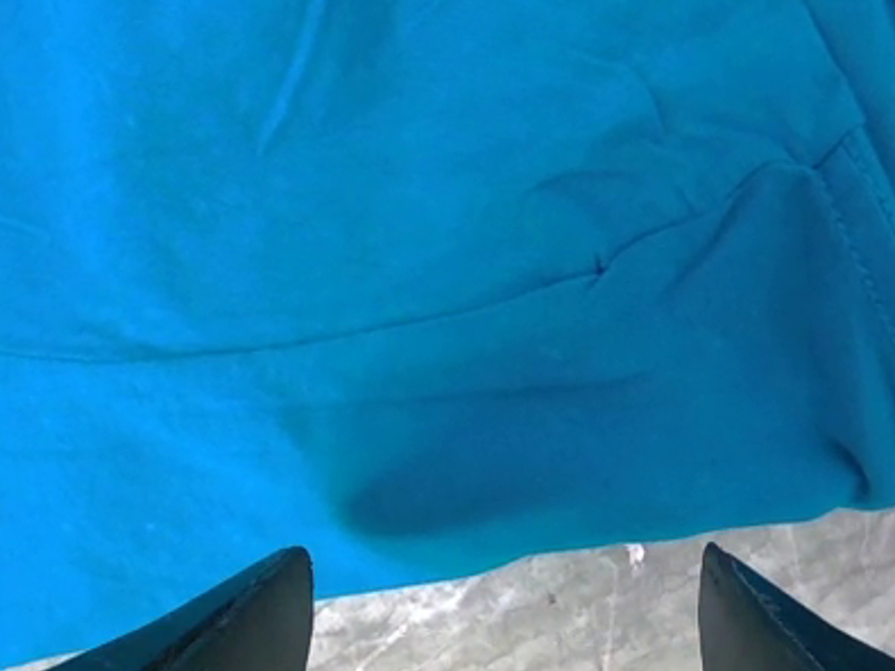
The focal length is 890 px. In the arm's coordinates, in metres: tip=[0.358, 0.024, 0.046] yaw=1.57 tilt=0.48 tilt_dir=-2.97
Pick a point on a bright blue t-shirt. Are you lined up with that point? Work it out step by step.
Bright blue t-shirt: at (420, 252)
Spot straight below the gripper: (514, 522)
Gap right in the picture ≈ -0.015 m
Gap up in the picture ≈ 0.050 m
Picture right, in the arm's axes = (cos(yaw), sin(yaw)) = (cos(1.57), sin(1.57)) = (0.001, 1.000)
Picture up, in the arm's axes = (-sin(yaw), cos(yaw)) = (-1.000, 0.001)
Move = gap right · picture right + gap up · picture up = -0.015 · (0.001, 1.000) + 0.050 · (-1.000, 0.001) = (-0.050, -0.015) m
New position = tip + move = (0.358, 0.024) + (-0.050, -0.015) = (0.308, 0.009) m
Length of the move = √((-0.050)² + (-0.015)²) = 0.052 m
Lined up (within 0.02 m)? 0.052 ≥ 0.02, so no
